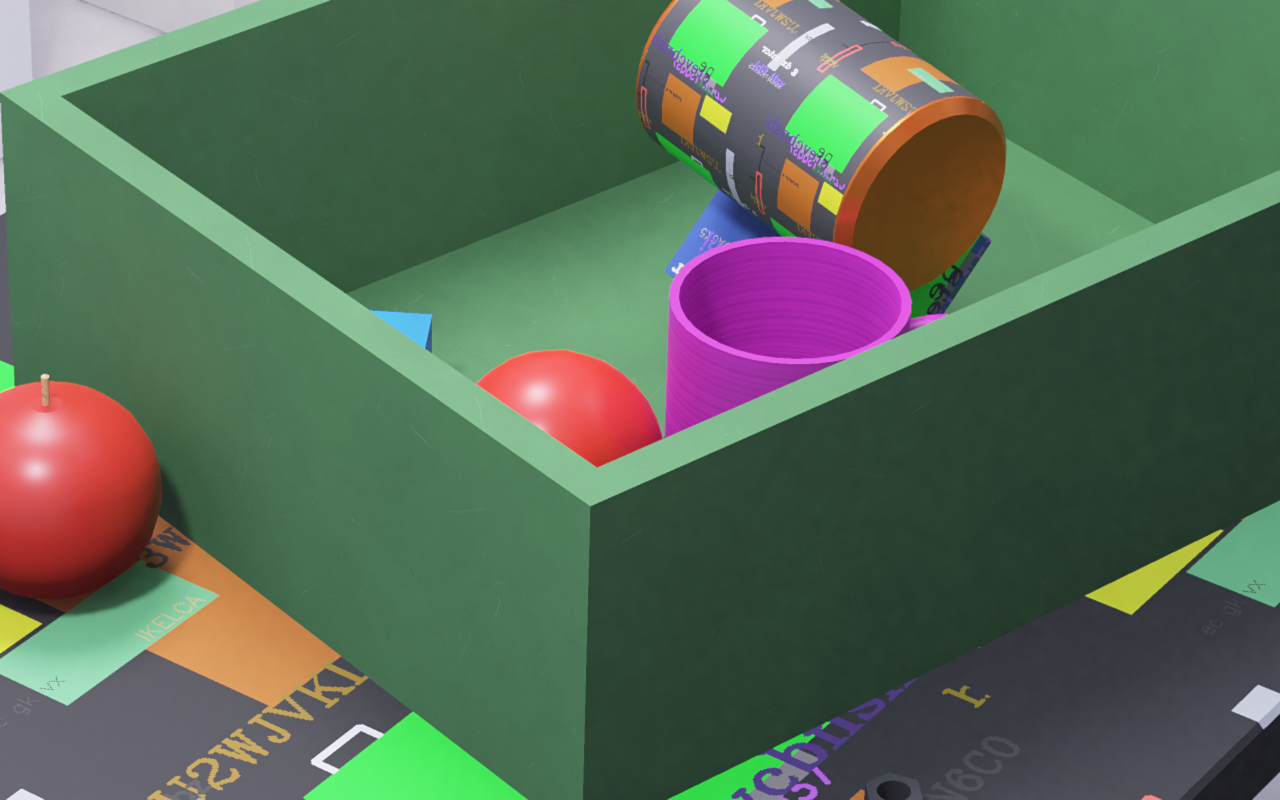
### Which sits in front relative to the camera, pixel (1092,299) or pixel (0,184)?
Pixel (1092,299).

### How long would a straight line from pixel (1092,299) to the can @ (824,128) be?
About 0.4 ft.

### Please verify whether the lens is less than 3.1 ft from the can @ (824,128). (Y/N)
N.

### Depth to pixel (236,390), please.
About 5.1 ft.

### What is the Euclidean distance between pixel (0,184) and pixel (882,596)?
About 5.0 ft.

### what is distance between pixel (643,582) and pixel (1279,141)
About 1.2 ft.

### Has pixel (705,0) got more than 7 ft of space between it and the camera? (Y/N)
N.

